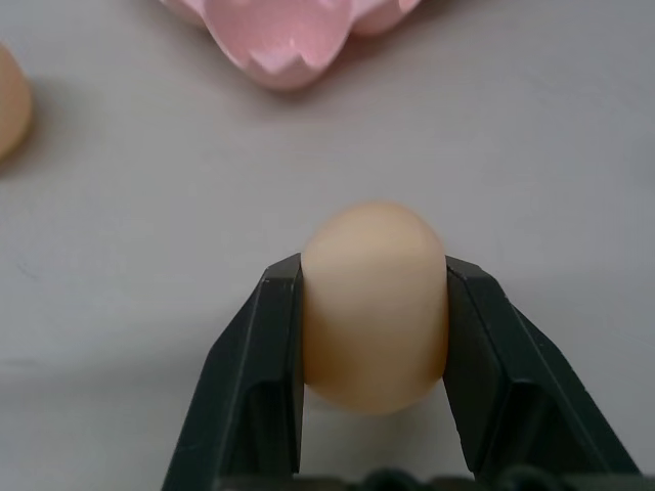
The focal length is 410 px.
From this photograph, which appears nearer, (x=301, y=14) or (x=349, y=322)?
(x=349, y=322)

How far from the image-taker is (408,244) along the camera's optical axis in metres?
0.08

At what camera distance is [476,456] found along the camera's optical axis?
0.226ft

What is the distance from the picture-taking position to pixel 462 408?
0.242 feet

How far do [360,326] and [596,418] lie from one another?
4.0cm

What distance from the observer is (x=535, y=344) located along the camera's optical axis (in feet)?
0.22

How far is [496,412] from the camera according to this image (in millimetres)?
65

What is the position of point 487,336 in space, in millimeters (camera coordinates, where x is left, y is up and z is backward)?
(-27, -15, -67)

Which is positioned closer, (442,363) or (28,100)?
(442,363)

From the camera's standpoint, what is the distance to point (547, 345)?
68 millimetres

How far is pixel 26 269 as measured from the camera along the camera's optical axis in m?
0.12

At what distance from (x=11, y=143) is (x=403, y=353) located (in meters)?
0.14

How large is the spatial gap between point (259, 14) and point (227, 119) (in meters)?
0.04

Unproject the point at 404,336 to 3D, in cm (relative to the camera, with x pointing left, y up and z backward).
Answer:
(-1.5, -1.7, -7.9)

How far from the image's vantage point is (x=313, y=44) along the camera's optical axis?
0.514 feet

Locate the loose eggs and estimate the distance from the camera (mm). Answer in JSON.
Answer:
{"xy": [374, 305], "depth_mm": 78}

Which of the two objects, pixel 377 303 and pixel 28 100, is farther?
pixel 28 100

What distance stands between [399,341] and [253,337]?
0.095 ft
